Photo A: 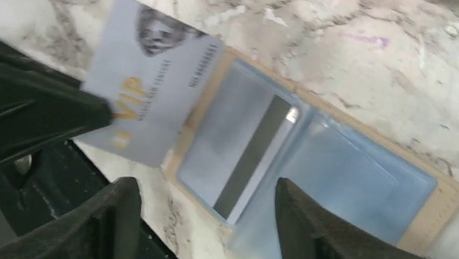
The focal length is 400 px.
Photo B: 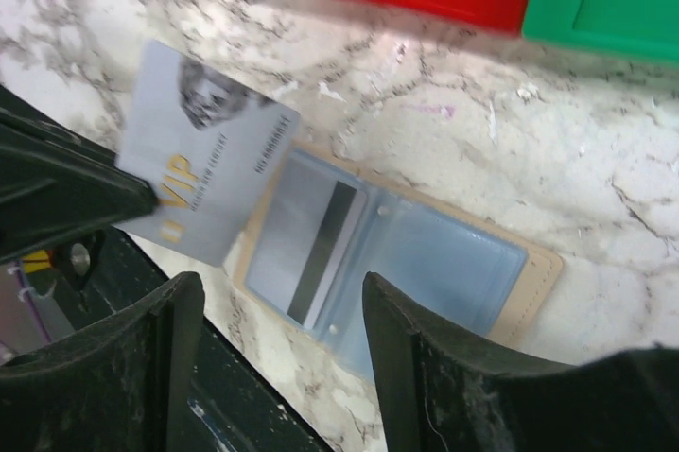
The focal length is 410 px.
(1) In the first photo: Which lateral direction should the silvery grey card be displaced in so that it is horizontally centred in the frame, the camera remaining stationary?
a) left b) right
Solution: b
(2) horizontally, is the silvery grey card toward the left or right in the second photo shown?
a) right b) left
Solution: b
